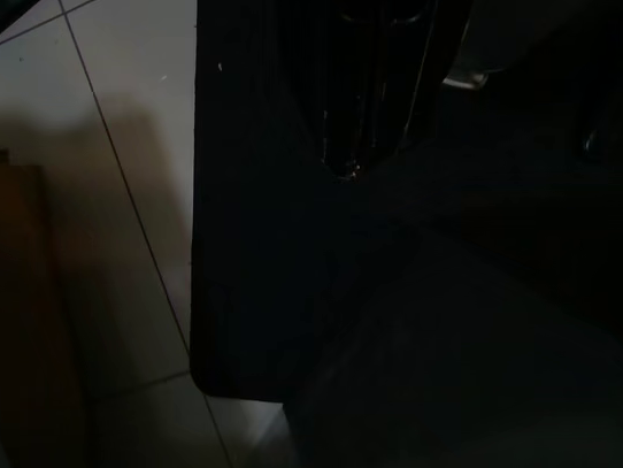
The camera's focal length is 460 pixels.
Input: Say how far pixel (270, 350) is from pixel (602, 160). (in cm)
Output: 50.4 centimetres
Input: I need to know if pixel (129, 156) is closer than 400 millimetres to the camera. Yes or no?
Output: no
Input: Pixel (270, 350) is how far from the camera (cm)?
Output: 64.6 centimetres
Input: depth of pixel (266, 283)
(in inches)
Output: 25.1 inches
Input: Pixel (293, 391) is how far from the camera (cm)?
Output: 64.4 centimetres
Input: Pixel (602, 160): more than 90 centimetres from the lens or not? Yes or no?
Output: no
